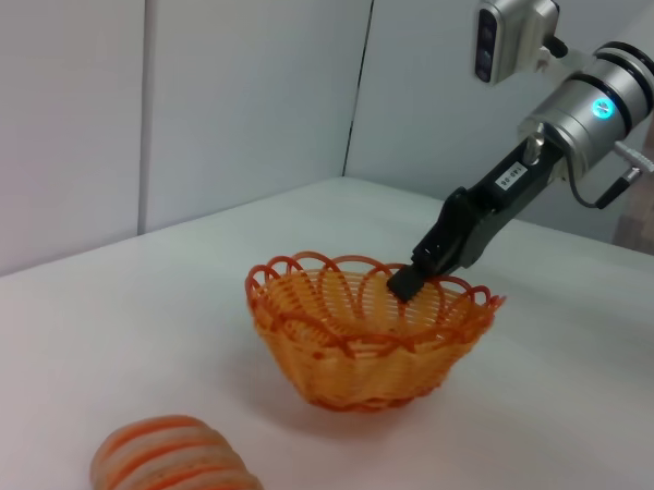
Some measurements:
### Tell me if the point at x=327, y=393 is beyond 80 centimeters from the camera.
No

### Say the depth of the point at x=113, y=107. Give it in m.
Around 0.521 meters

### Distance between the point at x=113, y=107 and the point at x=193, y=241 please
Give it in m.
Around 0.137 meters

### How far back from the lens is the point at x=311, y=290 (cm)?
Around 40.9 centimeters

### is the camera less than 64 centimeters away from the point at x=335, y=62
No

